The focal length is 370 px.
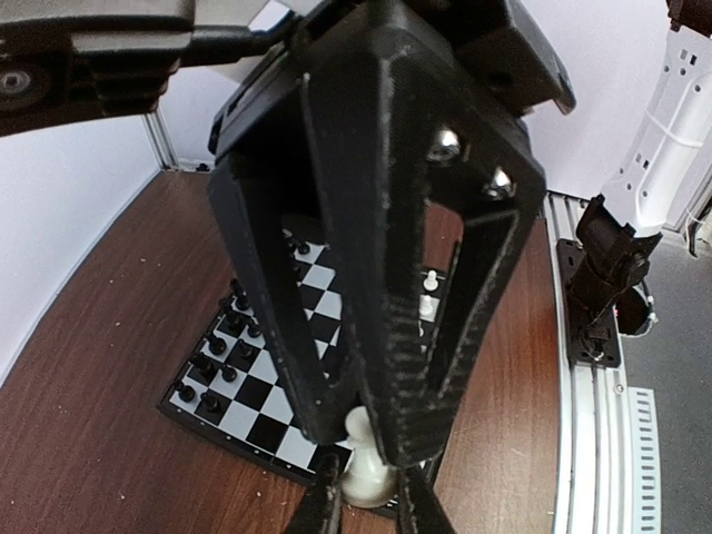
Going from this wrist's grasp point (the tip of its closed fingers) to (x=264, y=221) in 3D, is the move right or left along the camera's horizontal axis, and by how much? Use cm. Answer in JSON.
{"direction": "left", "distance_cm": 2.7}

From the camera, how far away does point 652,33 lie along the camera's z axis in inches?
12.88

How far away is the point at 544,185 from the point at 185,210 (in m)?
0.59

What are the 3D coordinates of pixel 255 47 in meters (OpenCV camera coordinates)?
(-0.027, -0.055, 0.076)

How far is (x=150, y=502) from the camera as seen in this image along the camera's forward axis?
281 mm

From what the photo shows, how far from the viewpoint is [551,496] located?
11.16 inches

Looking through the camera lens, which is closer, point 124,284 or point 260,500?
point 260,500

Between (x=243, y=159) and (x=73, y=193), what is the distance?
0.60 m

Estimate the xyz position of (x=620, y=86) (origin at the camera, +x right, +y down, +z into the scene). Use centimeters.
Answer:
(35.8, -27.0, 39.7)

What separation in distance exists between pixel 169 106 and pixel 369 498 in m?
0.75

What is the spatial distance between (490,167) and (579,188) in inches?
22.80

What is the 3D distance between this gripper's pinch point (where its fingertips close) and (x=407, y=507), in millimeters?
27

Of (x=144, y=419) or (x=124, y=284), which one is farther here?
(x=124, y=284)

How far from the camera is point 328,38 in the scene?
0.06 meters

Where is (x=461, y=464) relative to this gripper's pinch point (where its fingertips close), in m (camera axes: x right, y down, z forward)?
(0.088, 0.121, 0.220)

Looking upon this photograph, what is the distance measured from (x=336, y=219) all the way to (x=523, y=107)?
0.06 m

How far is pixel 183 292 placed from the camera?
0.45 m

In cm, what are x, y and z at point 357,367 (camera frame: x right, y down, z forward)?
(-0.2, 1.7, 6.9)

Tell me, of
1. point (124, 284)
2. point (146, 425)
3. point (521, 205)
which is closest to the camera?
point (521, 205)

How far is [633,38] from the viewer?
1.122 feet

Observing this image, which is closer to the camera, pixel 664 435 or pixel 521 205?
pixel 521 205

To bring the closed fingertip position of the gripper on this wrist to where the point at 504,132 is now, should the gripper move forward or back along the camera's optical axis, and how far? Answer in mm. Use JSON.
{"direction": "back", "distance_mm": 19}

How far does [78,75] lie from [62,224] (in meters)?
0.62

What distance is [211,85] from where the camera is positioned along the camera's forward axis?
555 millimetres

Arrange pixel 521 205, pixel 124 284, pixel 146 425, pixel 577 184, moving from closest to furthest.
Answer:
pixel 521 205 < pixel 146 425 < pixel 124 284 < pixel 577 184

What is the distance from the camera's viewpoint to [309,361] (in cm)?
9.3

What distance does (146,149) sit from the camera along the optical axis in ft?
2.05
